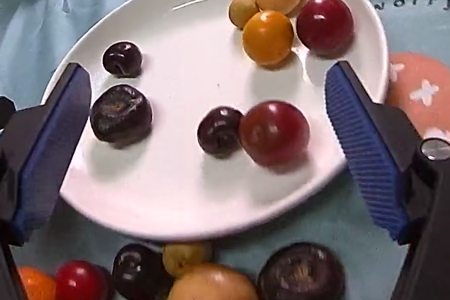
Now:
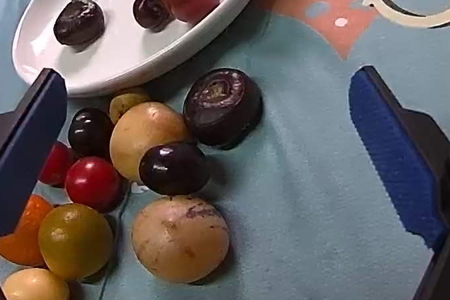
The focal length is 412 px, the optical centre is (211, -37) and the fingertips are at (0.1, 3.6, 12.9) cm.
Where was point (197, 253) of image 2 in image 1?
out of view
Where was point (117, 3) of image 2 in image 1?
[167, 94]
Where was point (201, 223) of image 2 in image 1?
out of view
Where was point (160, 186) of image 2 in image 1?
out of view
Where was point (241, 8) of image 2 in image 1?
[333, 169]
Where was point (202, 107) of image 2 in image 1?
[283, 287]
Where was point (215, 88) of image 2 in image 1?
[300, 267]
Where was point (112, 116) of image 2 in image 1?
[167, 264]
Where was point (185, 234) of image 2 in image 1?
out of view
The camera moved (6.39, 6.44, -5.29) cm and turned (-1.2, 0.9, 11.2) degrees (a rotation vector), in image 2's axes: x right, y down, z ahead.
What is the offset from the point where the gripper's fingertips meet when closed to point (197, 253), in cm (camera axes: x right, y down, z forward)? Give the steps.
In image 1: out of view, so can't triangulate
Depth ≈ 13.3 cm
Right of the camera ≈ -0.5 cm
Down from the camera ≈ 11.4 cm
From the fingertips = (right, down, depth) - fingertips = (-0.5, 11.4, 13.3) - (0.1, 3.6, 12.9) = (-0.6, 7.8, 0.4) cm
Would the fingertips close on that exact spot? no
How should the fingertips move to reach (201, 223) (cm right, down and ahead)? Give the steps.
In image 1: out of view, so can't triangulate
Depth ≈ 14.1 cm
Right of the camera ≈ -0.4 cm
Down from the camera ≈ 10.4 cm
From the fingertips = (right, down, depth) - fingertips = (-0.4, 10.4, 14.1) - (0.1, 3.6, 12.9) = (-0.5, 6.8, 1.2) cm
Would the fingertips close on that exact spot? no
